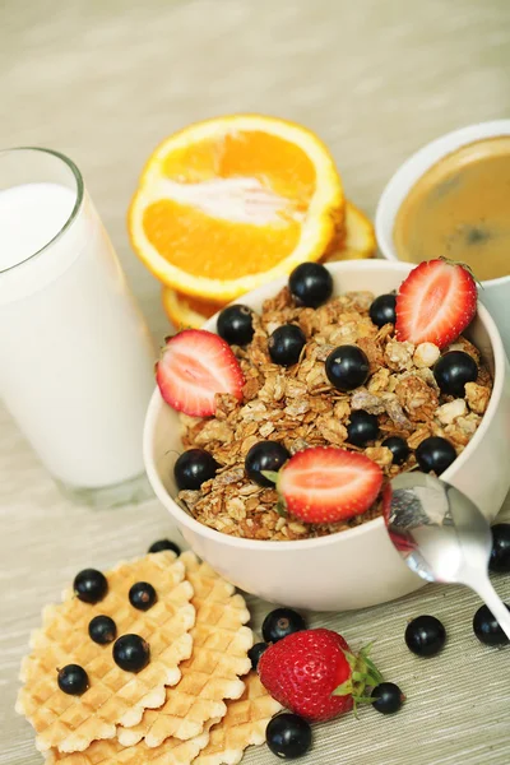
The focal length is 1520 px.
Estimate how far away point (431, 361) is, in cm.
48.3
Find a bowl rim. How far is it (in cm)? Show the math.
Position in the image: (347, 532)
Edge pixels: (168, 509), (497, 330)
Span in the image = √((497 - 168)² + (509 - 330)²) = 375 px
True span ≈ 11.8 cm
Distance from the camera = focal length × true span / span in the image = 1520 × 11.8 / 375 = 47.8 cm
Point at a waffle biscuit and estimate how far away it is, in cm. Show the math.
Position in the image: (98, 661)
Edge pixels: (37, 747), (182, 564)
Span in the image = √((182 - 37)² + (747 - 564)²) = 233 px
True span ≈ 7.7 cm
Distance from the camera = focal length × true span / span in the image = 1520 × 7.7 / 233 = 50.2 cm
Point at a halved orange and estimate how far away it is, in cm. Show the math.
Position in the image: (346, 250)
Edge pixels: (170, 316), (371, 227)
Span in the image = √((371 - 170)² + (316 - 227)²) = 220 px
True span ≈ 8.4 cm
Distance from the camera = focal length × true span / span in the image = 1520 × 8.4 / 220 = 58.0 cm
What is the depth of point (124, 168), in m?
0.70
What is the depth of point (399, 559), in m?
0.45
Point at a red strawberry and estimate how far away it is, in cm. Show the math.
Position in the image: (316, 673)
Edge pixels: (259, 666), (379, 682)
Span in the image = √((379 - 259)² + (682 - 666)²) = 121 px
True span ≈ 3.6 cm
Distance from the camera = focal length × true span / span in the image = 1520 × 3.6 / 121 = 45.2 cm
